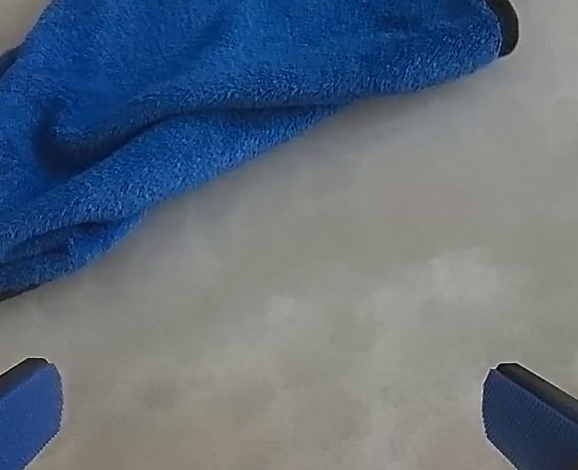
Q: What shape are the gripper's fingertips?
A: Flat pads with angled corners
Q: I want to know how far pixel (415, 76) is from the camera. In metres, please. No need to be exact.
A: around 0.27 m
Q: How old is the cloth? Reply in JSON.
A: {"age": null, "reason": "can't tell from the photo"}
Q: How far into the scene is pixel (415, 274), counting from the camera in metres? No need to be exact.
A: around 0.25 m
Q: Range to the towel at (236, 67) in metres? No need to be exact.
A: around 0.28 m
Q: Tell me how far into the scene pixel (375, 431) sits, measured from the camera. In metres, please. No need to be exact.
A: around 0.22 m
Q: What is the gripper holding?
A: Nothing
